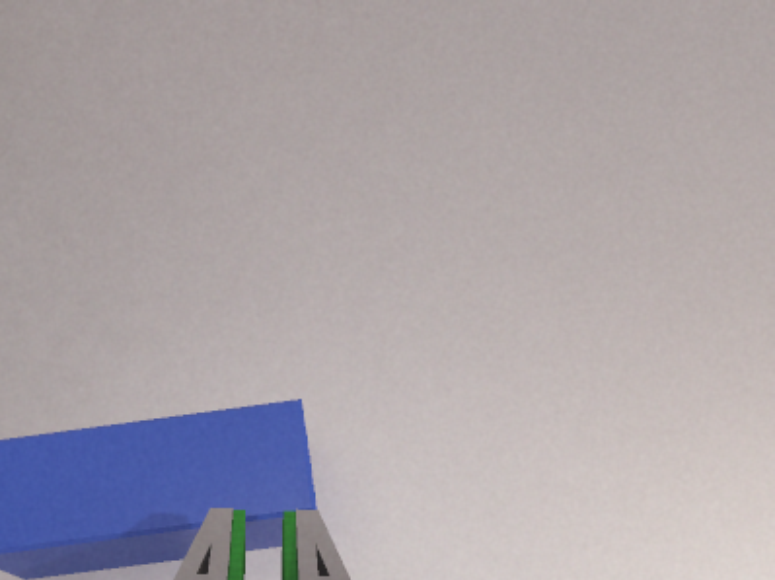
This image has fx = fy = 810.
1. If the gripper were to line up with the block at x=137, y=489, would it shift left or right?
It's left for the block at x=137, y=489.
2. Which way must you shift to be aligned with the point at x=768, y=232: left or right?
From what I can see, right.
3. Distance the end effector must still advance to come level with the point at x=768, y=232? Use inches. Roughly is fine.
Looks like 3in.
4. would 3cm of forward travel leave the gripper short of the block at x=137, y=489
no
